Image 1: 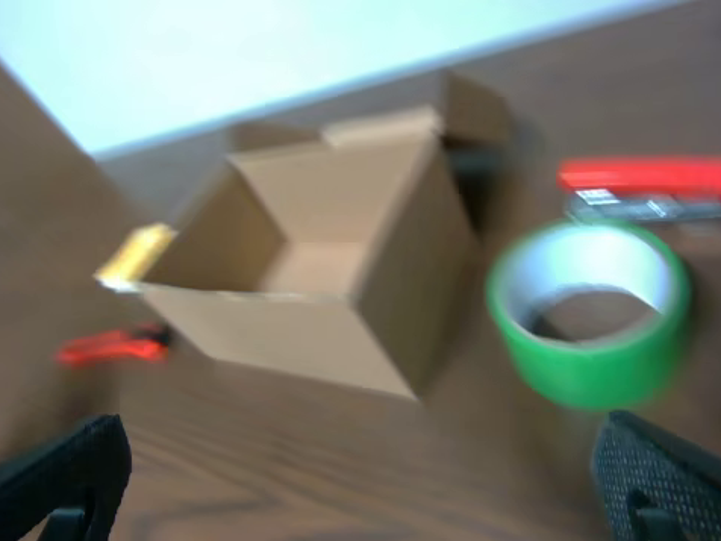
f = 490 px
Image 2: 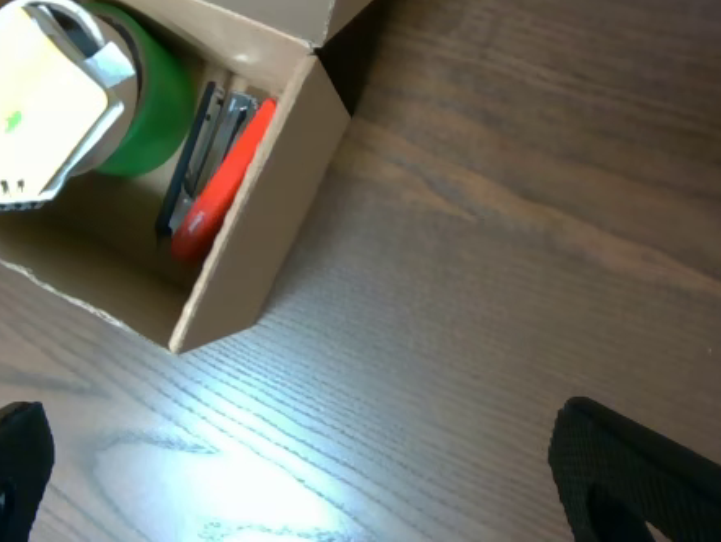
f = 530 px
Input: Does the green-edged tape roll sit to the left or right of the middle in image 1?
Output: Right.
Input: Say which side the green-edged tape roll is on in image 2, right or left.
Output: Left.
